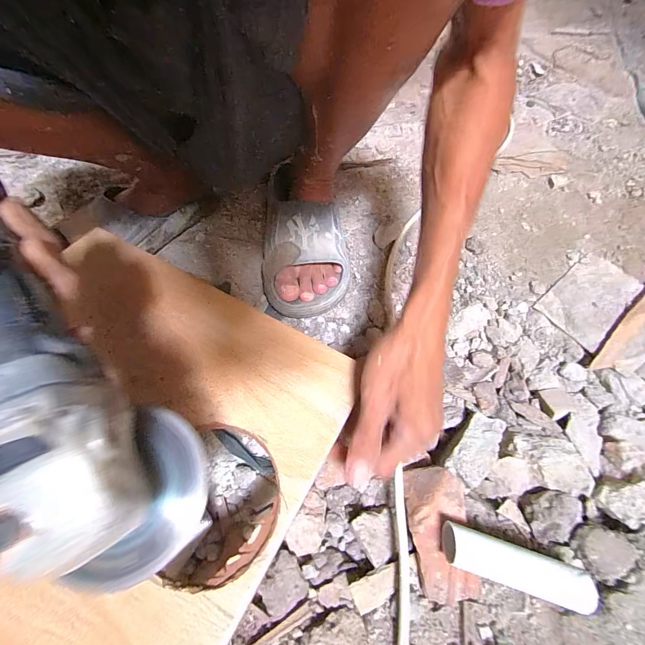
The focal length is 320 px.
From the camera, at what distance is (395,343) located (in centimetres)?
25.6

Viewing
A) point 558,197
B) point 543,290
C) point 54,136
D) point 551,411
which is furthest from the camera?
point 558,197

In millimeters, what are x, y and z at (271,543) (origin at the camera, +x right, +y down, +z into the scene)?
(-39, 168, 239)

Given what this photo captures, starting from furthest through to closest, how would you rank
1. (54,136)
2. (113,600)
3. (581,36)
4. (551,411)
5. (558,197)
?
(581,36)
(558,197)
(551,411)
(54,136)
(113,600)

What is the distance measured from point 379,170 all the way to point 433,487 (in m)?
0.561

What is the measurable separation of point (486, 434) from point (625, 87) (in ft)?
3.090

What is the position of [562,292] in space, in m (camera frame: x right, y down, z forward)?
(0.351, -0.045, 0.460)

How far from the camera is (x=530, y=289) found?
0.467 meters

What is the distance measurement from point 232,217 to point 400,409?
0.445 m

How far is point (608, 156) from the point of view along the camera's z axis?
0.622 m

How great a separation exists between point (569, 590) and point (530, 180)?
0.615m

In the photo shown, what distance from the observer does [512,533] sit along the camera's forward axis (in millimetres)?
316

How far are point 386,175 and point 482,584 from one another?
24.47 inches

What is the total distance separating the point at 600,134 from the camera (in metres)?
0.659

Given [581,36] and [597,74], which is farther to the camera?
[581,36]

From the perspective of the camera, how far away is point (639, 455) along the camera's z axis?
335 millimetres

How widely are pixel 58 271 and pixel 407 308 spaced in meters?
0.247

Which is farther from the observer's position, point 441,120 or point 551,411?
point 551,411

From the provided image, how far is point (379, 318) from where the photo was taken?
431 millimetres

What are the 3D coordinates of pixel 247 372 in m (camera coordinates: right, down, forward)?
(-0.073, 0.049, 0.309)

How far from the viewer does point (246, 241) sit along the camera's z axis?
1.718 ft

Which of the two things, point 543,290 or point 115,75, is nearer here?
point 115,75

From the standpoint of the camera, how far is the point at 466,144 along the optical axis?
28.3 centimetres
